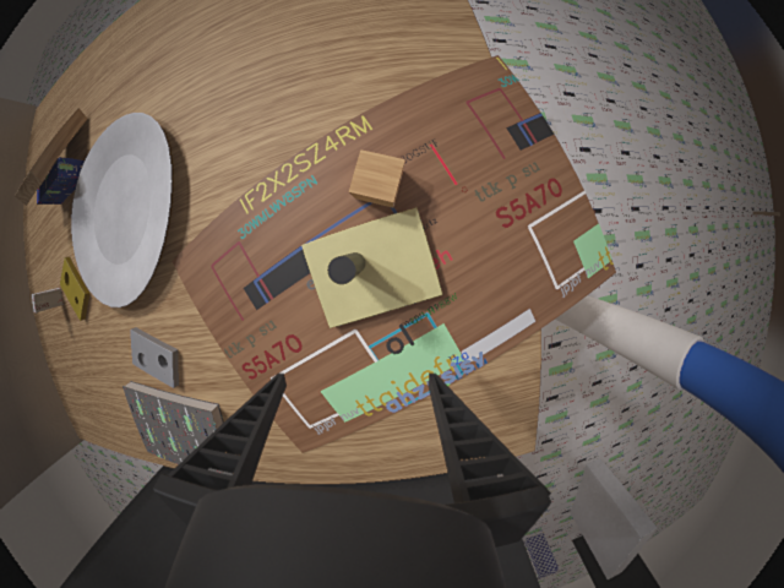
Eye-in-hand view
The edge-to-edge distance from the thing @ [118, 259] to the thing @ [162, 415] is 5 inches.
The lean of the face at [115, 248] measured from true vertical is 90°.
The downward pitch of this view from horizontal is 80°.
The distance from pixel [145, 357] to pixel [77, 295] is 7 inches.
